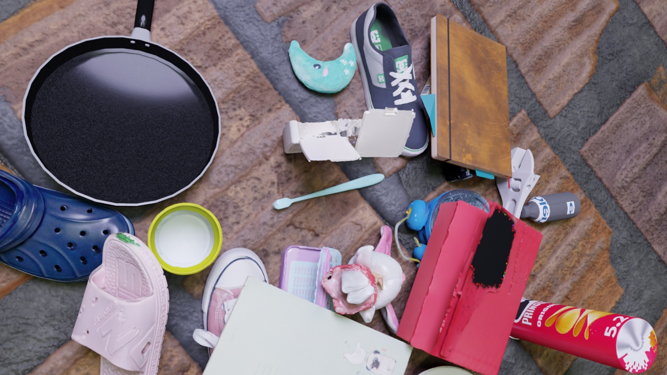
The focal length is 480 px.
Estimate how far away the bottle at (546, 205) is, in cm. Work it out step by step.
Edge pixels: (520, 213), (580, 204)
True size across the view ≈ 10.3 cm
Size in the image = √((580 - 520)² + (213 - 204)²) = 61 px
Depth = focal length · true size / size in the image = 480 · 10.3 / 61 = 81.0 cm
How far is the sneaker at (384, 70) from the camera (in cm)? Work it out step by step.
Edge pixels: (372, 5), (409, 157)
True size across the view ≈ 23.5 cm
Size in the image = √((409 - 372)² + (157 - 5)²) = 156 px
Depth = focal length · true size / size in the image = 480 · 23.5 / 156 = 72.3 cm
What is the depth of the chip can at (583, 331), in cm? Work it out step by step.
Edge pixels: (517, 311), (656, 351)
True size across the view ≈ 20.8 cm
Size in the image = √((656 - 517)² + (351 - 311)²) = 145 px
Depth = focal length · true size / size in the image = 480 · 20.8 / 145 = 68.9 cm
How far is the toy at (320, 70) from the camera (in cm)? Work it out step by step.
Edge pixels: (290, 63), (356, 63)
True size across the view ≈ 9.9 cm
Size in the image = 356 - 290 = 66 px
Depth = focal length · true size / size in the image = 480 · 9.9 / 66 = 72.0 cm
